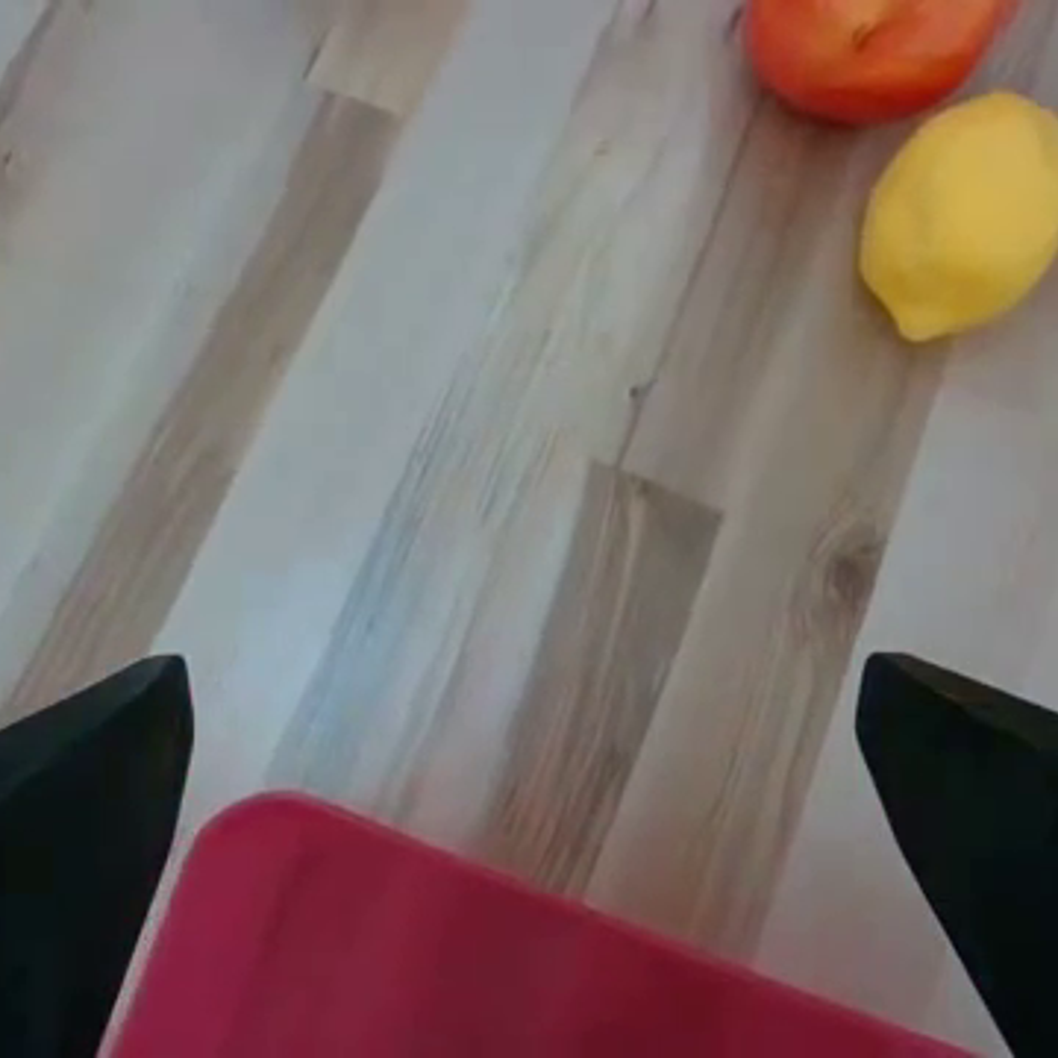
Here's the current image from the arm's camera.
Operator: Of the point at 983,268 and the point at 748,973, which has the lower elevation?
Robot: point at 748,973
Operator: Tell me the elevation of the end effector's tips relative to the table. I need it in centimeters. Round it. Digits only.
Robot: 15
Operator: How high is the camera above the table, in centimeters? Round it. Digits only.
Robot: 26
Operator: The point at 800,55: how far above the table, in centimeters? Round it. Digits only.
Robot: 3
